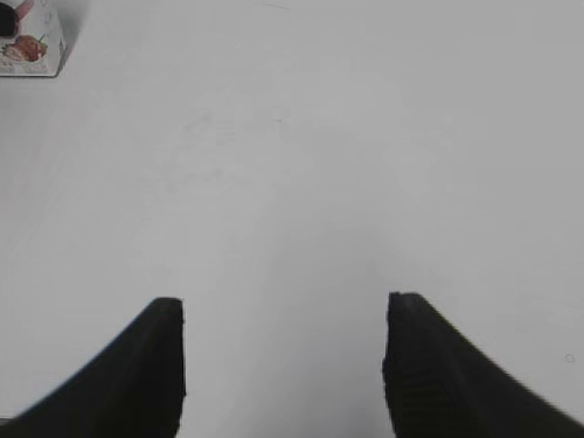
Which has the lower depth value, the point at x=489, y=389 or the point at x=174, y=104? Answer in a sentence. Answer: That would be the point at x=489, y=389.
From the camera, how far is the point at x=318, y=290? Tell me briefly. Answer: Close to 14.9 inches.
In three-dimensional space, how far apart are the point at x=443, y=345 and the point at x=174, y=104? Tell me briefly. Answer: 16.1 inches
